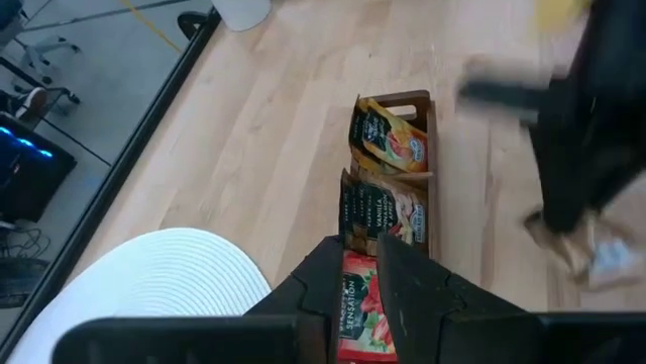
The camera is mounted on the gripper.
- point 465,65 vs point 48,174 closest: point 465,65
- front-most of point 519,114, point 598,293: point 519,114
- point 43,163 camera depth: 2059 mm
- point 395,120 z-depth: 305 mm
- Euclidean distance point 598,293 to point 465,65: 269 mm
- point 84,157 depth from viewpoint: 2209 mm
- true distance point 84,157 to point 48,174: 221 mm
